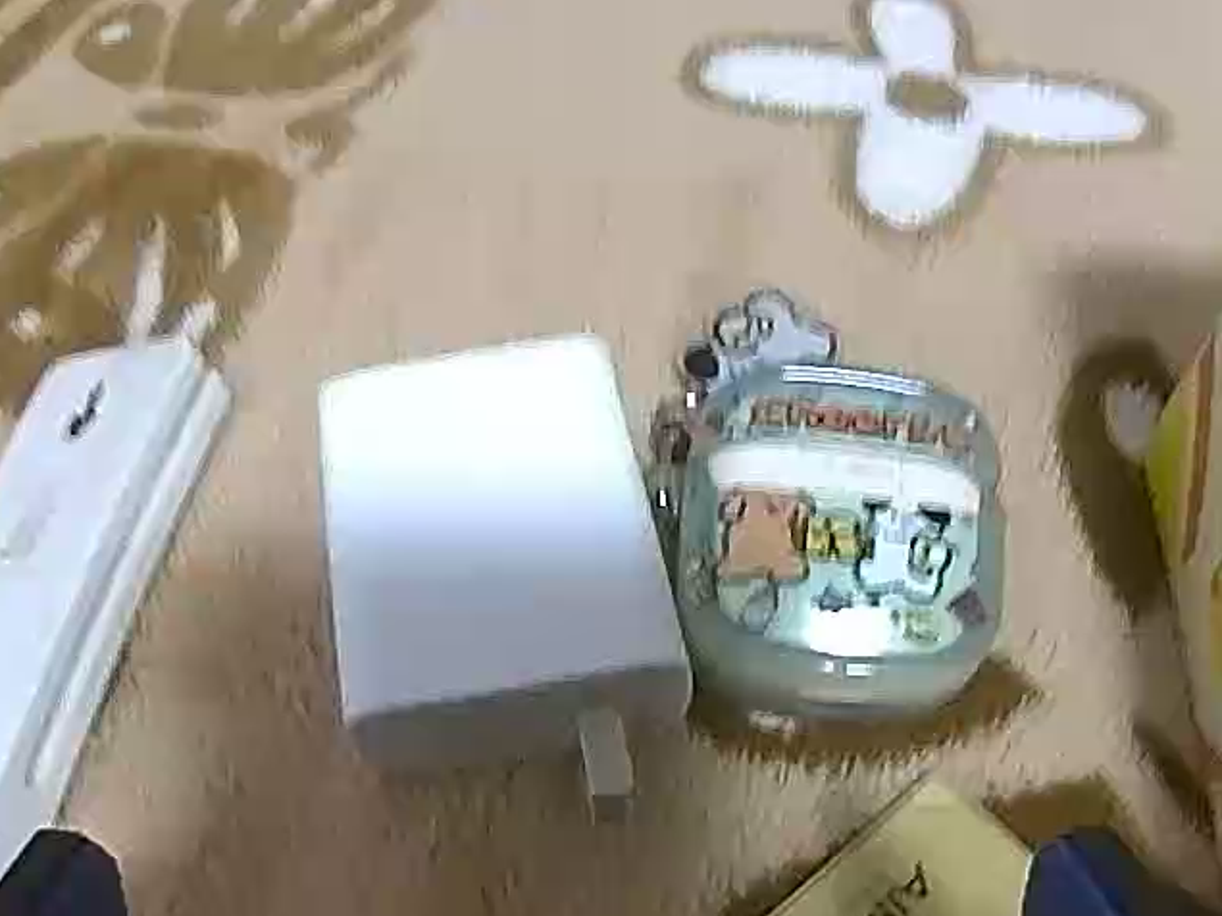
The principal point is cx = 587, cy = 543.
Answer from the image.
Prompt: Using the camera axes x right, y up, z backward, what are the x, y, z coordinates of the white bar in m?
Response: (-0.094, -0.022, -0.193)

Prompt: With axes x right, y up, z backward, give the vector in m that goes from the camera to the white charger.
Response: (-0.013, -0.010, -0.181)

